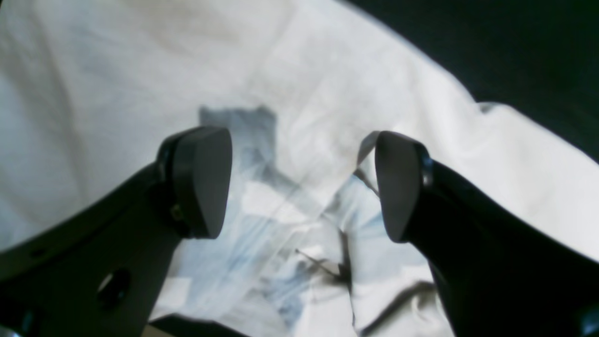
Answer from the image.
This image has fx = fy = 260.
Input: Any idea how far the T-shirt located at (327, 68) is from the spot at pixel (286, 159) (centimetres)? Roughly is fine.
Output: 5 cm.
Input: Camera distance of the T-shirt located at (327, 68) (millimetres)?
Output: 139 mm.
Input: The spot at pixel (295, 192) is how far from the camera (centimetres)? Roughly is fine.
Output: 15 cm.
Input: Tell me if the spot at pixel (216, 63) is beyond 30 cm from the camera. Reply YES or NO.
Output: NO.
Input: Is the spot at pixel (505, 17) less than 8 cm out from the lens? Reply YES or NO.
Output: NO.
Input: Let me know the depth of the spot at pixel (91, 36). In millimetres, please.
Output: 136 mm.
